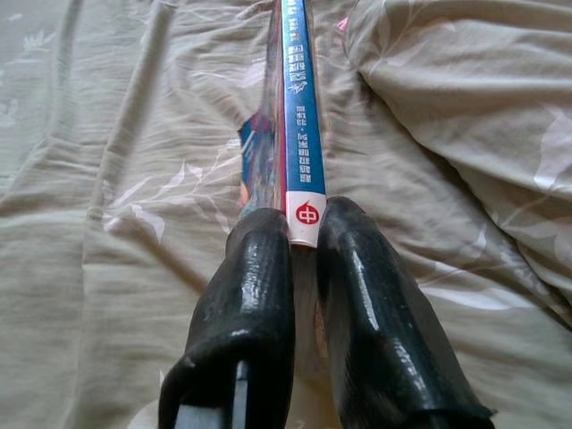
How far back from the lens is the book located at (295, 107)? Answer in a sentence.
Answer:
The book located at (295, 107) lies at roughly 130 millimetres from the camera.
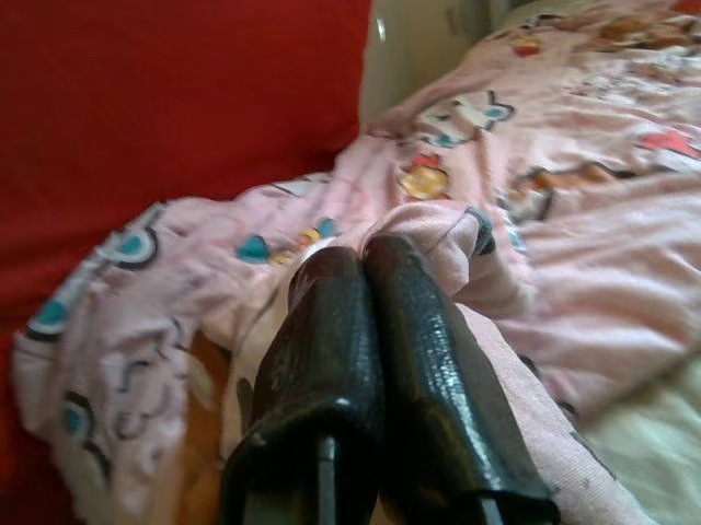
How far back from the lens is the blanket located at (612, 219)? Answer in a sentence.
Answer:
The blanket located at (612, 219) lies at roughly 394 millimetres from the camera.
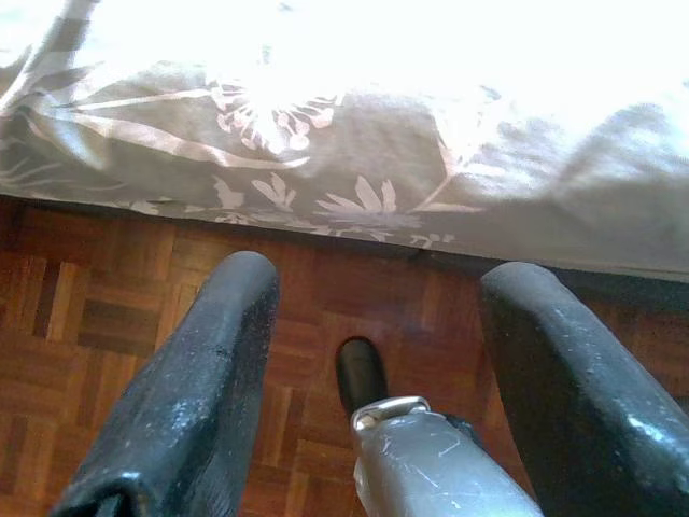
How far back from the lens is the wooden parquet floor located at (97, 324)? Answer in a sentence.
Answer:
The wooden parquet floor located at (97, 324) lies at roughly 708 millimetres from the camera.
